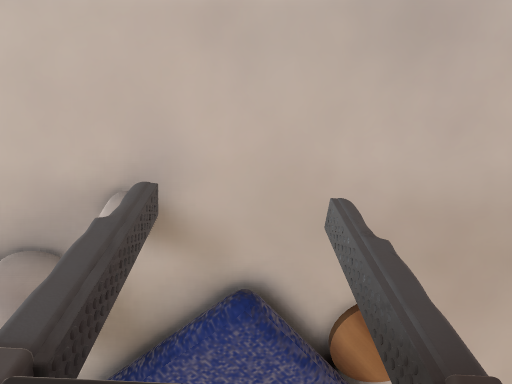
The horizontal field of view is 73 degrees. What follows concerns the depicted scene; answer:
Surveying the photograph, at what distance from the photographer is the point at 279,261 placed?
0.964ft

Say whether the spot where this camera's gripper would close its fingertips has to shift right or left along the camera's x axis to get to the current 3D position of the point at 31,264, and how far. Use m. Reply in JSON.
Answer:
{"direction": "left", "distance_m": 0.163}

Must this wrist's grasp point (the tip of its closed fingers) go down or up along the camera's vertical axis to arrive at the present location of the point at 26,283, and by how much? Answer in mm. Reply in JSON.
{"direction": "down", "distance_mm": 57}

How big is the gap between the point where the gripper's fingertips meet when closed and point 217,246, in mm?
127

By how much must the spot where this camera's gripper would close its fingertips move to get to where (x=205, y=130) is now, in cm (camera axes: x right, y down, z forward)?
(-3.0, -5.1, 8.0)

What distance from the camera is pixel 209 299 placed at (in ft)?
1.006

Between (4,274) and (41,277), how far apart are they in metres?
0.023

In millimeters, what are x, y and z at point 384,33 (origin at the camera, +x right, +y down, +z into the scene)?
(84, -103, 227)

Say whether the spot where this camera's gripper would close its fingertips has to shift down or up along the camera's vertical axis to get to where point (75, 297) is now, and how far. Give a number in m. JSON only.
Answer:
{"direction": "down", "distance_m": 0.020}

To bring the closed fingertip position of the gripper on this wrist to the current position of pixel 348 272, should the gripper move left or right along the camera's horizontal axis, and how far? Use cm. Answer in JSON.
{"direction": "right", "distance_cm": 4.1}

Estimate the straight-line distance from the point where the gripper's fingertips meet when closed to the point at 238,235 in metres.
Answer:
0.118

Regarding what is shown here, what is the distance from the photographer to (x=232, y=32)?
0.735ft

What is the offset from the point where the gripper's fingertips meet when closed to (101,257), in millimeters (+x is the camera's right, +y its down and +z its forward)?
(-41, 13, -63)

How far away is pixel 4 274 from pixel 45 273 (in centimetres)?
2.5

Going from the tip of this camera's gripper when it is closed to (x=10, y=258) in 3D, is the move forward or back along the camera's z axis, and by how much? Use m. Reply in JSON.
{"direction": "forward", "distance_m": 0.100}

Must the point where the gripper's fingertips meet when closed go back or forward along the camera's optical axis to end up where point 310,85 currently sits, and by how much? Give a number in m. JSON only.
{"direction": "forward", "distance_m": 0.071}

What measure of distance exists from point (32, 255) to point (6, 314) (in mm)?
57

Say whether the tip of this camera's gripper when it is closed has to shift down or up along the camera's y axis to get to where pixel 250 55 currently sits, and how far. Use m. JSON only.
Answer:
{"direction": "up", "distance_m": 0.097}

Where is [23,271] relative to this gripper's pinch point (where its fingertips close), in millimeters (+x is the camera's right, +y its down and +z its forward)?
(-163, 51, 85)

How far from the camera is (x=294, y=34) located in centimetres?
22.6
